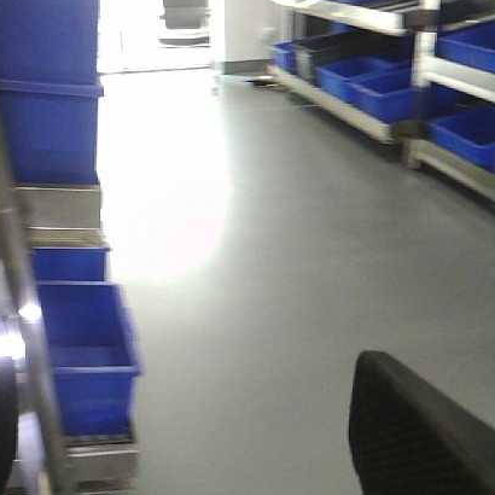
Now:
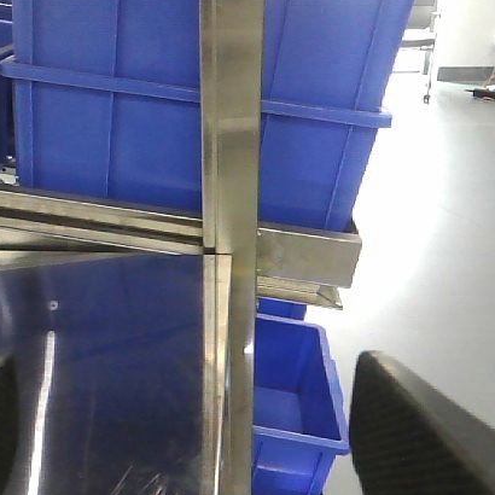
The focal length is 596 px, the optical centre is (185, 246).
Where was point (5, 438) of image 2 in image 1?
on the gripper
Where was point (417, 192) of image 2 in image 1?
[208, 171]
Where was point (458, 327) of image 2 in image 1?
[242, 277]
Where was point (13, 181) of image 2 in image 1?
out of view
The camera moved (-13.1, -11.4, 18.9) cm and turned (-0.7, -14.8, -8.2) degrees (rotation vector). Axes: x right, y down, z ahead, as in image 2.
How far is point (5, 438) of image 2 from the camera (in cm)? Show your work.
In image 1: it moves with the camera, so can't triangulate
Depth by eye ~ 11.2 cm
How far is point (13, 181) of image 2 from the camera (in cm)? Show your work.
In image 1: out of view, so can't triangulate
Depth by eye ~ 82.6 cm
